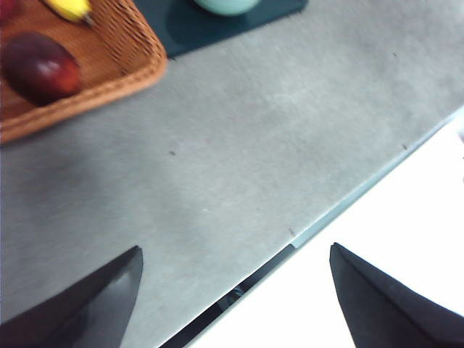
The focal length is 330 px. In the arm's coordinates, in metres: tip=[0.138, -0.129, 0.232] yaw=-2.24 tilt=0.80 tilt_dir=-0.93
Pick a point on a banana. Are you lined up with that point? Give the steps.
Banana: pixel (75, 11)
Going straight down, the gripper lands at: (183, 294)
Offset right in the image: about -0.128 m
Offset up in the image: about 0.262 m
Image right, in the arm's axes = (cos(yaw), sin(yaw)) = (cos(-2.24), sin(-2.24)) = (-0.620, -0.784)
Image up, in the arm's axes = (-sin(yaw), cos(yaw)) = (0.784, -0.620)
Move = offset right * image right + offset up * image up = -0.128 * (-0.620, -0.784) + 0.262 * (0.784, -0.620) = (0.285, -0.062) m
Target = tip + move = (0.138, -0.129) + (0.285, -0.062) = (0.423, -0.191) m
Distance to move = sqrt(0.285^2 + (-0.062)^2) = 0.292 m
Lined up (within 0.02 m)? 0.292 >= 0.02, so no
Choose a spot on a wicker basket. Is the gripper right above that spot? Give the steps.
Wicker basket: pixel (119, 54)
Going straight down, the gripper lands at: (183, 294)
Offset right in the image: about -0.083 m
Offset up in the image: about 0.235 m
Image right, in the arm's axes = (cos(yaw), sin(yaw)) = (cos(-2.24), sin(-2.24)) = (-0.620, -0.784)
Image up, in the arm's axes = (-sin(yaw), cos(yaw)) = (0.784, -0.620)
Move = offset right * image right + offset up * image up = -0.083 * (-0.620, -0.784) + 0.235 * (0.784, -0.620) = (0.236, -0.081) m
Target = tip + move = (0.138, -0.129) + (0.236, -0.081) = (0.374, -0.210) m
Distance to move = sqrt(0.236^2 + (-0.081)^2) = 0.250 m
Lined up (within 0.02 m)? 0.250 >= 0.02, so no
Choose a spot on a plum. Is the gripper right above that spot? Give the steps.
Plum: pixel (40, 70)
Going straight down, the gripper lands at: (183, 294)
Offset right in the image: about -0.136 m
Offset up in the image: about 0.172 m
Image right, in the arm's axes = (cos(yaw), sin(yaw)) = (cos(-2.24), sin(-2.24)) = (-0.620, -0.784)
Image up, in the arm's axes = (-sin(yaw), cos(yaw)) = (0.784, -0.620)
Move = offset right * image right + offset up * image up = -0.136 * (-0.620, -0.784) + 0.172 * (0.784, -0.620) = (0.219, 0.000) m
Target = tip + move = (0.138, -0.129) + (0.219, 0.000) = (0.357, -0.129) m
Distance to move = sqrt(0.219^2 + 0.000^2) = 0.219 m
Lined up (within 0.02 m)? 0.219 >= 0.02, so no
